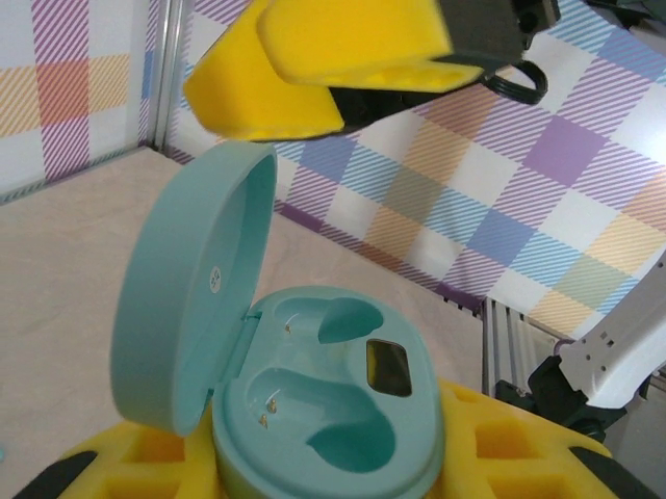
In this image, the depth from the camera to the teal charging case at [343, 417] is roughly 7.0 cm.
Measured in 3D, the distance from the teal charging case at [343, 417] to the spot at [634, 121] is 72.4 cm.
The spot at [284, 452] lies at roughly 5.9 cm from the camera.
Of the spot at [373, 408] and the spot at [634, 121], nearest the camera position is the spot at [373, 408].
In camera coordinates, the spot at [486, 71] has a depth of 11.8 cm.
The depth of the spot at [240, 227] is 9.1 cm.
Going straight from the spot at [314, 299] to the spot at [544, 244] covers 73.7 cm.
